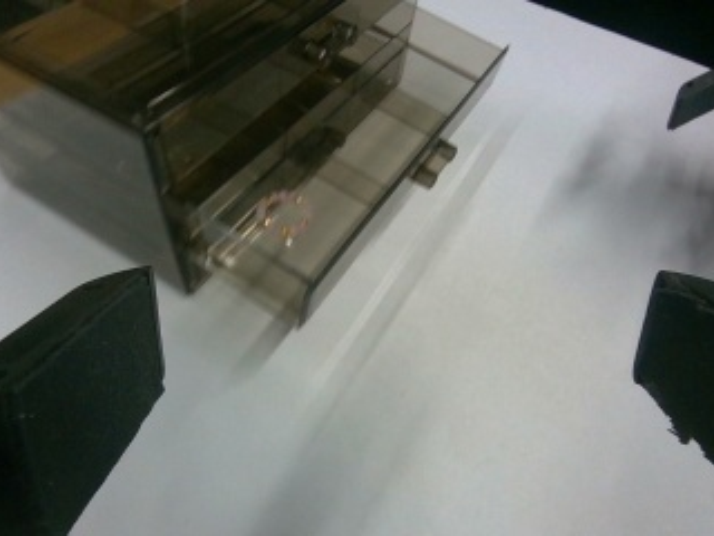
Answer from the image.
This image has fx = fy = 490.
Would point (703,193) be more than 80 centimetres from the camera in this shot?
No.
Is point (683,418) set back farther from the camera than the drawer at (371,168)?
No.
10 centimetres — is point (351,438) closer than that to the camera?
No.
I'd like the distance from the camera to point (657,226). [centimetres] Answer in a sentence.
Point (657,226) lies at roughly 31.5 centimetres from the camera.
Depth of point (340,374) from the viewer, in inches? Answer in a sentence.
The camera sees point (340,374) at a depth of 9.1 inches.
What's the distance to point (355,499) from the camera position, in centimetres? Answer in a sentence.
In this image, the depth of point (355,499) is roughly 20.1 centimetres.
